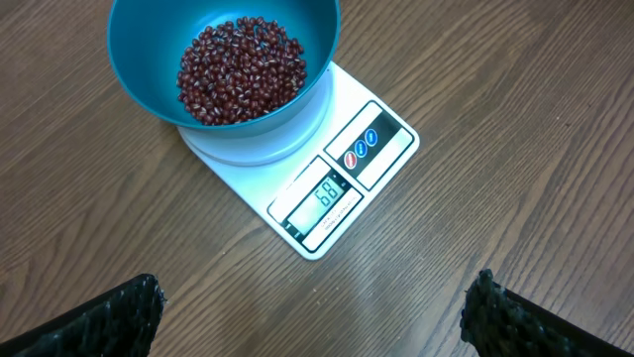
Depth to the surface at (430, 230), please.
Around 28.9 centimeters.
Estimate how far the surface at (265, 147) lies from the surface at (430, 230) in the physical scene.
Roughly 16.3 centimeters in a straight line.
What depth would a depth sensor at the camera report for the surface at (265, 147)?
It's roughly 26.7 centimeters from the lens.
